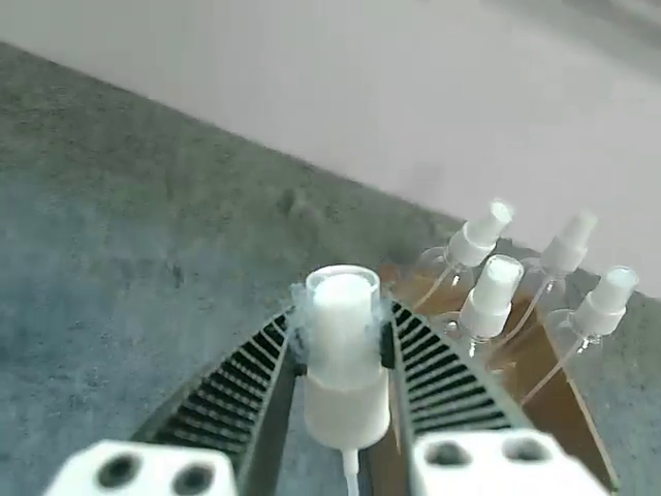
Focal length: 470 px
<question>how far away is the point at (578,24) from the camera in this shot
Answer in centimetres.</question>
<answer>It's 37.1 cm away.</answer>
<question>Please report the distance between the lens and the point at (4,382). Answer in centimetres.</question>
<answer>About 25.9 cm.</answer>
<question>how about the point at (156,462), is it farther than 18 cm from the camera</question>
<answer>no</answer>
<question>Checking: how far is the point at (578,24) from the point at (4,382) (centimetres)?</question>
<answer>Best guess: 46.8 cm.</answer>
